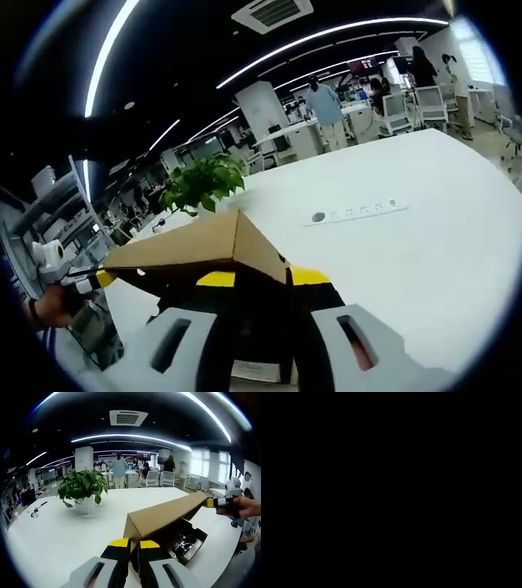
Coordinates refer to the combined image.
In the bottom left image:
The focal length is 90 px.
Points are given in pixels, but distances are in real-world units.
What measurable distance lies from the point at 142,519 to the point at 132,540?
0.109 ft

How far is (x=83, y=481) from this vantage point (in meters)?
0.387

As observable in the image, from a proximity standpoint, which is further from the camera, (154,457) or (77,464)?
(154,457)

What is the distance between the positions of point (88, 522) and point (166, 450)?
6.133 meters

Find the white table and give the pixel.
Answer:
(53, 530)

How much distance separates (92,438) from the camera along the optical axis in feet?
10.938

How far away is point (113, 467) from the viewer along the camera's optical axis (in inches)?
103.62

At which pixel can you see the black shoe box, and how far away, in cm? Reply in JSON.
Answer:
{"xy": [191, 541], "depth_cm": 24.6}

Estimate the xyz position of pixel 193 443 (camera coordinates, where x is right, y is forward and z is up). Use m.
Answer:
(3.179, 3.067, 2.922)

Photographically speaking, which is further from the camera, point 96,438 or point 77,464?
point 77,464

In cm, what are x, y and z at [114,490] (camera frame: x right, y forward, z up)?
(-24.0, 102.8, 9.9)

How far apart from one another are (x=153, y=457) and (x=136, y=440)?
192.7 cm

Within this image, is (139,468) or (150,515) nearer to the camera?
(150,515)

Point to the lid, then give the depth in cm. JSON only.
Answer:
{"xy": [163, 514], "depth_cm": 12.7}

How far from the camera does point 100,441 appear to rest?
12.682 feet

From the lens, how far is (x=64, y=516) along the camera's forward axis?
45.8 cm

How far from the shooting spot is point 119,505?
657 millimetres

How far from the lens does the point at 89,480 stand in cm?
41.8

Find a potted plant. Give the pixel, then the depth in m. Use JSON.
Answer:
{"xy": [82, 490], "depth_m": 0.414}

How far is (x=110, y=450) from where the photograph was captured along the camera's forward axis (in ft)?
16.952

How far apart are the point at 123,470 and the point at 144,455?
1.057 meters
